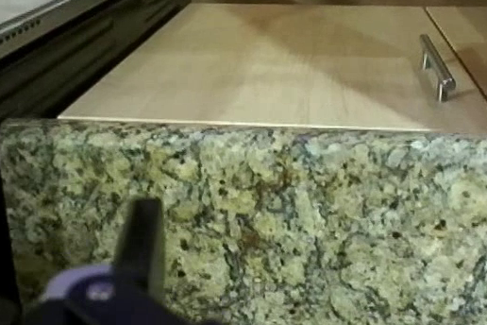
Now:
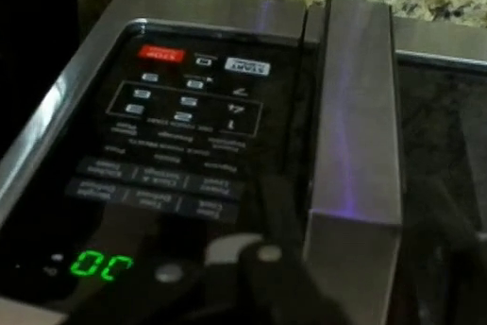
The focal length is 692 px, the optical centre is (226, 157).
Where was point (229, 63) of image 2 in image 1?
out of view
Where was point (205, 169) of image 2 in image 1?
out of view
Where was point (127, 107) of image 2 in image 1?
out of view
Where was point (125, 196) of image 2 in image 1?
out of view
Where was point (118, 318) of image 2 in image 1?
on the gripper
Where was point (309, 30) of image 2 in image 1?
out of view
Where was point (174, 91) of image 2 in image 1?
out of view
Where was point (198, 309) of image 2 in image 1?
on the gripper
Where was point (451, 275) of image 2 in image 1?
on the gripper
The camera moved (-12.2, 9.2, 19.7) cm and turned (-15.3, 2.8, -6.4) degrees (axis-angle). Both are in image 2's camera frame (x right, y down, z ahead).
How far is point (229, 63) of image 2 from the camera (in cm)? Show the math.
Same point in image 1: out of view, so can't triangulate
Depth by eye ≈ 31.4 cm
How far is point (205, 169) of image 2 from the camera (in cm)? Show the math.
Same point in image 1: out of view, so can't triangulate
Depth by eye ≈ 25.1 cm
